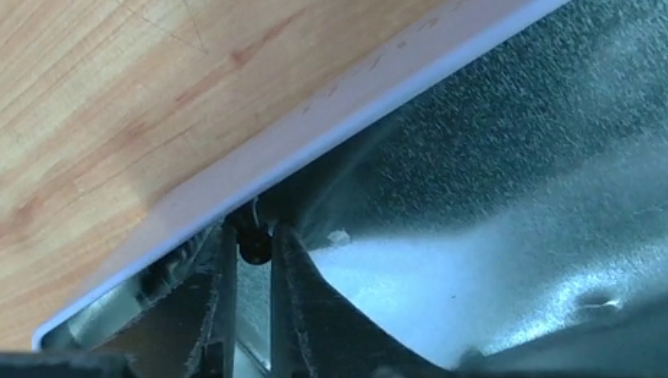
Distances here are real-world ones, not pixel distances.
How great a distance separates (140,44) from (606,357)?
0.126 m

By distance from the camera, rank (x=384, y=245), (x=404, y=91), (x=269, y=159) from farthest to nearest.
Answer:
(x=384, y=245), (x=269, y=159), (x=404, y=91)

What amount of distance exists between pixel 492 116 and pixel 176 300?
70 mm

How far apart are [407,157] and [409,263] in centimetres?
2.8

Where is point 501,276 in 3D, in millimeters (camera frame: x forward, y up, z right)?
(144, -19, 36)

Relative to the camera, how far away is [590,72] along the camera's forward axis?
115 mm

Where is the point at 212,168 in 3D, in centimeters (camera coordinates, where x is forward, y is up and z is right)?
(14.8, 0.5, -2.9)

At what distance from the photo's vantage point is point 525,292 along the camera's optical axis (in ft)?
0.473

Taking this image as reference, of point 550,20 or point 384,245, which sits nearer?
point 550,20

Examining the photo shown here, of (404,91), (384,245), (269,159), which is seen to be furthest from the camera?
(384,245)

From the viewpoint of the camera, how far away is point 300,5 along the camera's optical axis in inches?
4.87

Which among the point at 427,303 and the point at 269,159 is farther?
the point at 427,303

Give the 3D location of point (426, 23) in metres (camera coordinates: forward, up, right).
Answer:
(0.115, 0.030, 0.016)

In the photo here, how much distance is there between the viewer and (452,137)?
0.423 feet

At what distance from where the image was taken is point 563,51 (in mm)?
115

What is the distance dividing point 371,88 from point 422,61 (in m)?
0.011

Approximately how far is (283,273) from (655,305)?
80 mm

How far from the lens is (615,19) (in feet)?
0.359

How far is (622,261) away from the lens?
5.27 inches

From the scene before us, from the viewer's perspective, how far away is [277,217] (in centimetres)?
15.1

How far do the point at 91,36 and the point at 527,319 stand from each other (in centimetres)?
12.0

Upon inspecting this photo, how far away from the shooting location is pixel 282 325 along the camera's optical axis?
0.093m
